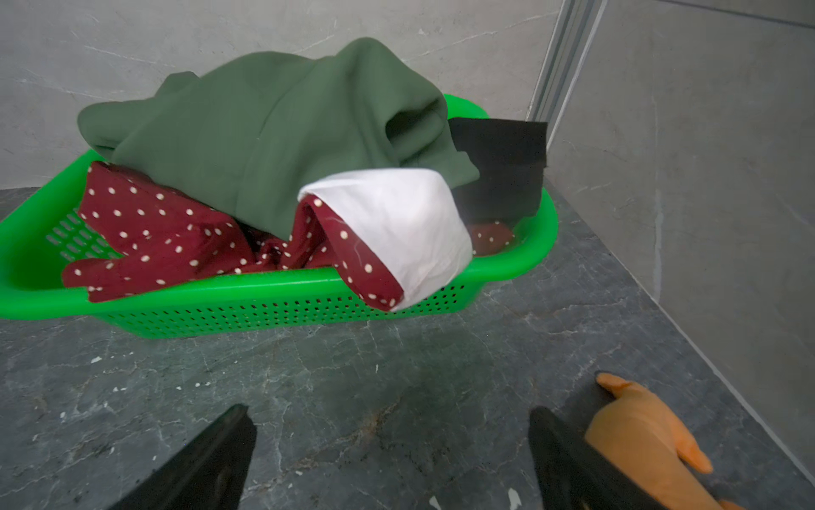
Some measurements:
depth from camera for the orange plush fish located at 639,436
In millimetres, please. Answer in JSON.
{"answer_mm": 157}
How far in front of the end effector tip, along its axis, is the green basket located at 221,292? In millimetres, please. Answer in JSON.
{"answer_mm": 67}
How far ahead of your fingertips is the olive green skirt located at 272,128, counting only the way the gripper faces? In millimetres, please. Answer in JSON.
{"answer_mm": 107}
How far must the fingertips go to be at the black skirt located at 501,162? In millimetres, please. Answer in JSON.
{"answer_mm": 178}
